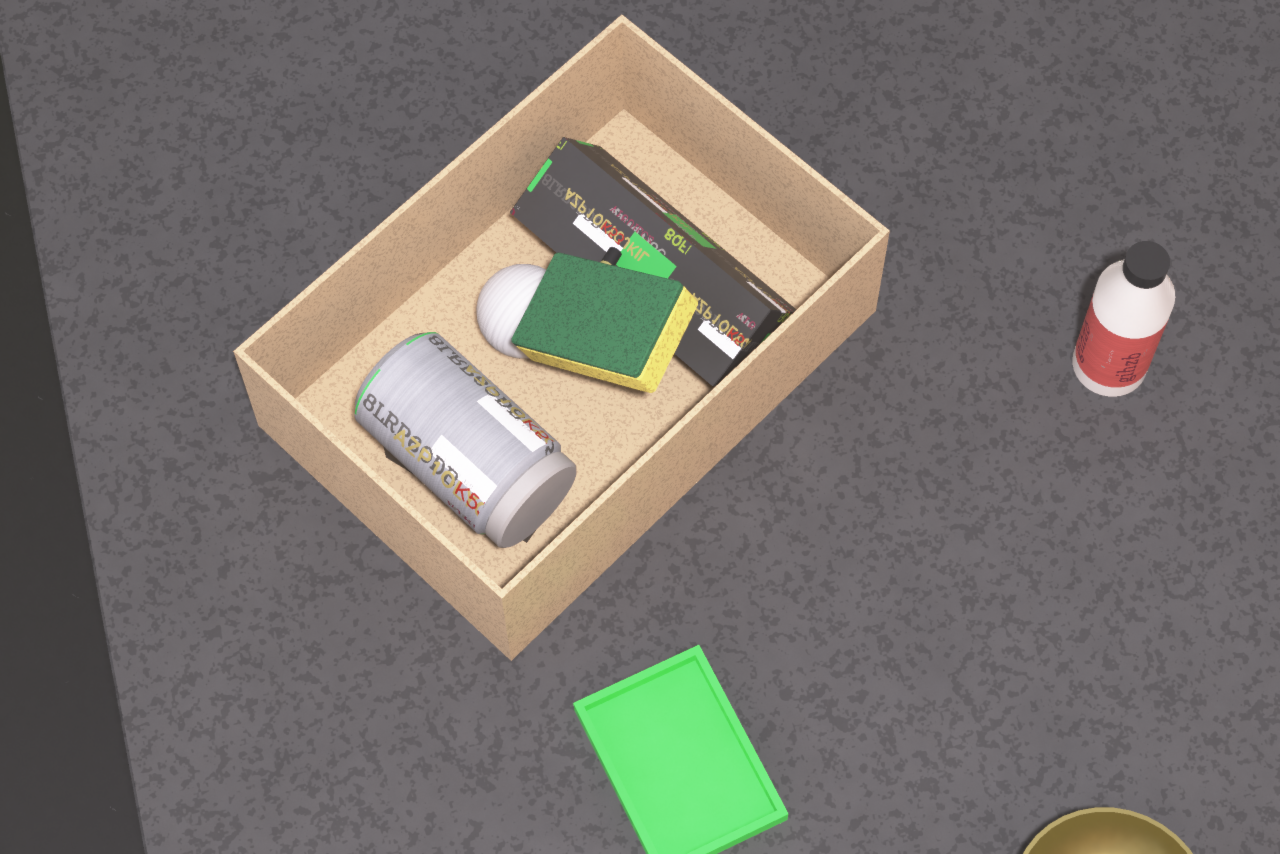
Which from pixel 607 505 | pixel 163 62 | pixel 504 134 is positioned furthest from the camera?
pixel 163 62

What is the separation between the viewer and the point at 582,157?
1.803 m

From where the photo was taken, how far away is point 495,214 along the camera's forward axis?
6.158 feet

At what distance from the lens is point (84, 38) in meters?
1.961

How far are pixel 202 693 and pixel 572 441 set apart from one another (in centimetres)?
31.7

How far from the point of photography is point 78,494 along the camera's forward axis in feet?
8.321

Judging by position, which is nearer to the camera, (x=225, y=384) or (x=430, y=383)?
(x=430, y=383)

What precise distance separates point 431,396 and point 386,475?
0.133 meters

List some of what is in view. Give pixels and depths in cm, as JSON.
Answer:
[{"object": "tray", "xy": [680, 759], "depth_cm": 170.8}, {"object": "bottle", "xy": [1125, 321], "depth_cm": 172.6}]

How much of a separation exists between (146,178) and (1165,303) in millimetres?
766

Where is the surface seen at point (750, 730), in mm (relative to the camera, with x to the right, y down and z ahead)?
(76, 208, 1720)

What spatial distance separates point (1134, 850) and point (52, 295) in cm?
87.7

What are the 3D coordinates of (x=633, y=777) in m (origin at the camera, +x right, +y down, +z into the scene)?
(-0.004, 0.238, 1.703)

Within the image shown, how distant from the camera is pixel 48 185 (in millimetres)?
1905

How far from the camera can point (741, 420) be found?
1.780m

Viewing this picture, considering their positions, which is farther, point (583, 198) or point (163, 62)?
point (163, 62)

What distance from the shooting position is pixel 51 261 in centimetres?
187.7

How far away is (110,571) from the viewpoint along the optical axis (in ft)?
5.811
